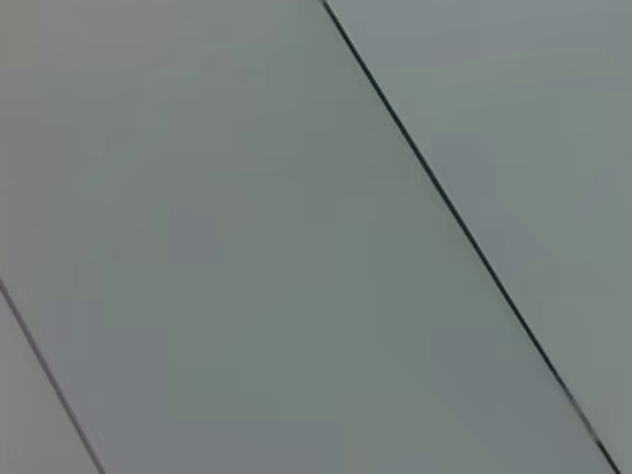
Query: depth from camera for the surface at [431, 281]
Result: Estimated at 74.5 cm.
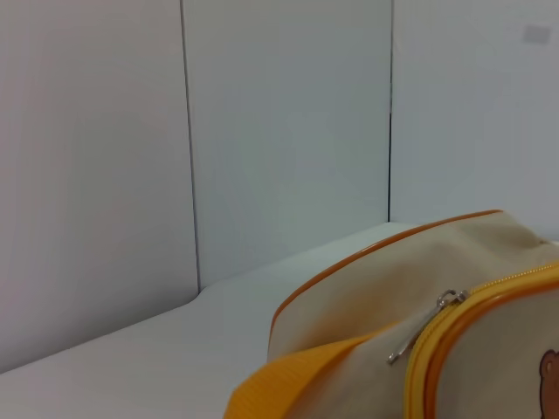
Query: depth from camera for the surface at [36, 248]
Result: Estimated at 46.2 cm.
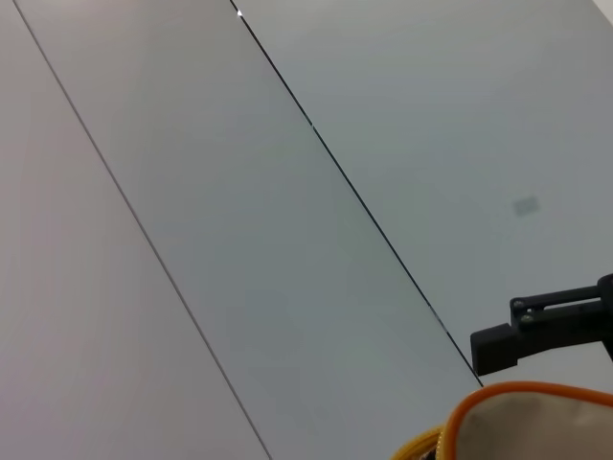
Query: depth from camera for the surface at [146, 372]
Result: Estimated at 63.1 cm.
